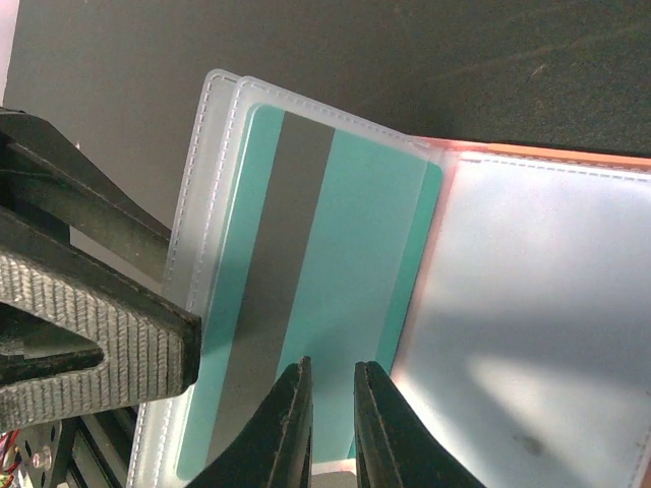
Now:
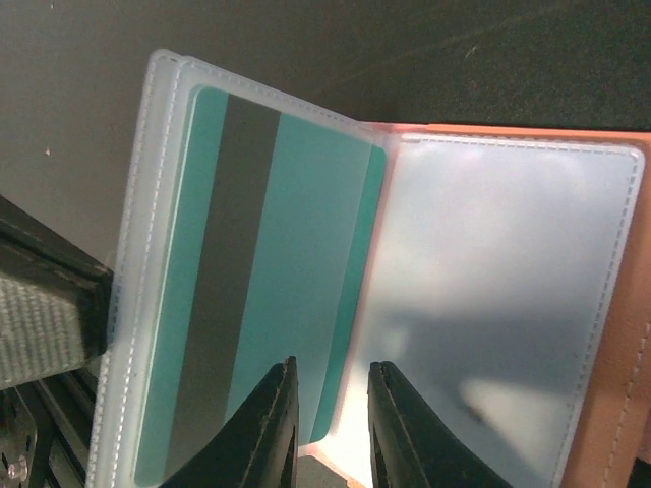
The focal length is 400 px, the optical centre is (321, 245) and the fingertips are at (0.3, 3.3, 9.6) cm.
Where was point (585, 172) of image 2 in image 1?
out of view
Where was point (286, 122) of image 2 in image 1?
[340, 138]
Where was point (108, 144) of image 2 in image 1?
[142, 142]
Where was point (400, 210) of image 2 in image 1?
[456, 226]
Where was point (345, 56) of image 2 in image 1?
[398, 68]
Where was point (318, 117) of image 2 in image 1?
[373, 133]
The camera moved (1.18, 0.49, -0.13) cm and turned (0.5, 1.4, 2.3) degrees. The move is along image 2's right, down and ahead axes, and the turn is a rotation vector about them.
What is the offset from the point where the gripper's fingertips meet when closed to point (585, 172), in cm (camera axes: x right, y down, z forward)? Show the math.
In image 1: out of view, so can't triangulate
Depth by eye: about 8.0 cm
Right of the camera = (x - centre x) * depth / focal length = (585 - 321) * 8.0 / 400 = 5.3 cm
Down from the camera = (y - centre y) * depth / focal length = (172 - 245) * 8.0 / 400 = -1.5 cm
From the fingertips = (right, down, depth) - fingertips = (5.3, -1.5, 8.0) - (0.3, 3.3, 9.6) = (5.0, -4.8, -1.6) cm
Would closing now pinch that exact spot? no
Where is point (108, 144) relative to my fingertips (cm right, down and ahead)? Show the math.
In image 1: (142, 142)
Lens distortion: small
With the camera's turn undone = (142, 142) rotated by (-0.5, -1.4, -2.3) degrees = (127, 152)
Shift in x = 127 - 108 = 19 px
Pixels from centre = 127 - 321 = -194 px
Depth = (focal length * move right - pixels from centre * move ahead) / shift = (400 * 1.18 - (-194) * (-0.13)) / 19 = (472 - 25.22) / 19 = 446.78 / 19 = 23.5 cm
Right of the camera: about -12.7 cm
Down from the camera: about -6.0 cm
From the fingertips = (right, down, depth) - fingertips = (-12.7, -6.0, 23.5) - (0.3, 3.3, 9.6) = (-13.0, -9.3, 13.9) cm
Would closing now pinch that exact spot? no
